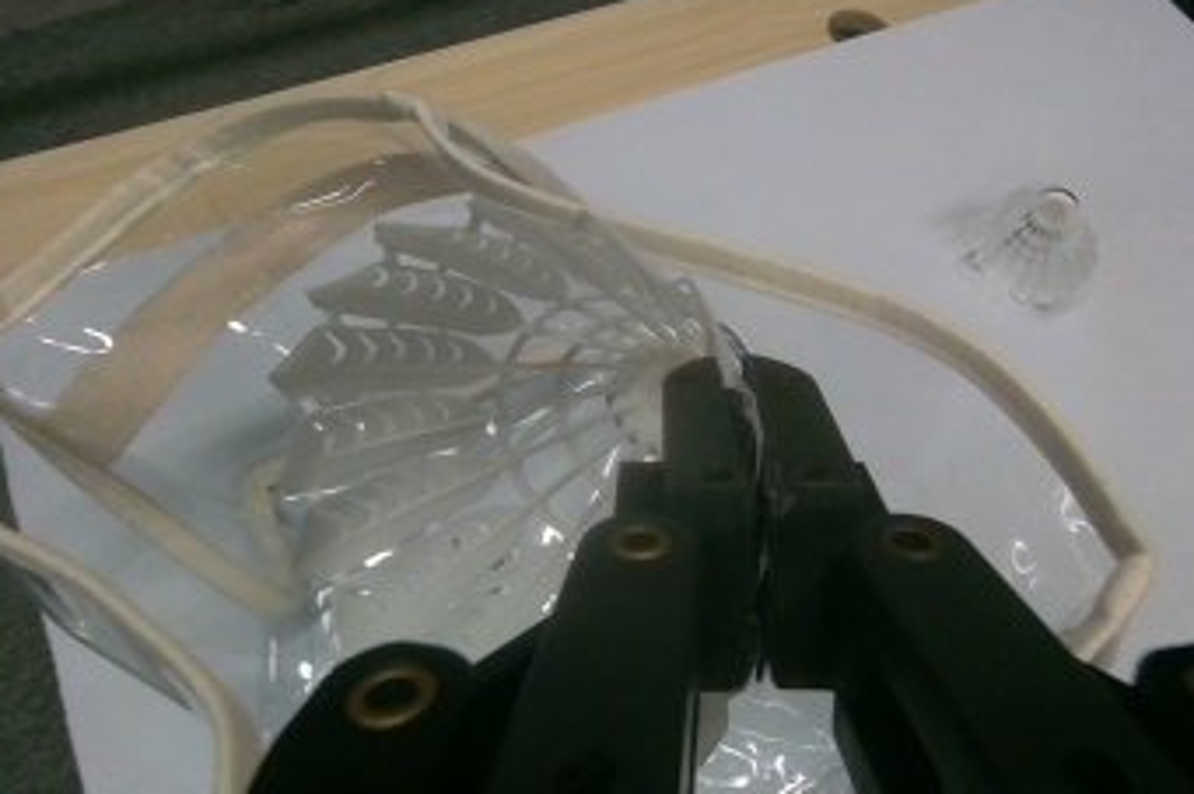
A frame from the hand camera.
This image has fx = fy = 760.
Could a parallel gripper set to 0.12 meters close around the white shuttlecock at (1031, 257)? Answer yes or no.
=> yes
Find the distance between the white shuttlecock at (1031, 257) and the camera. Tell me briefly.
=> Looks like 0.456 meters.
